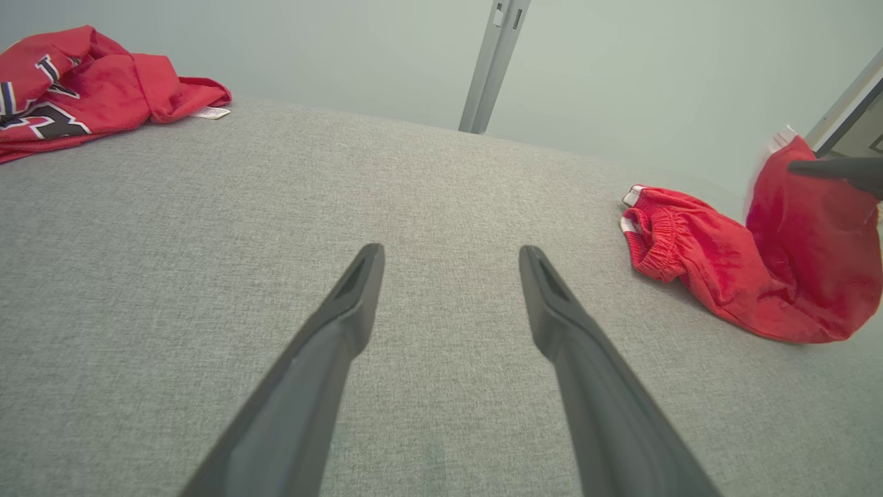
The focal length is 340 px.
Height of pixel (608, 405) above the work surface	5.1 inches
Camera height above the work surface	7.3 inches
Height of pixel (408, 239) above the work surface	0.0 inches
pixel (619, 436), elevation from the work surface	5.2 inches
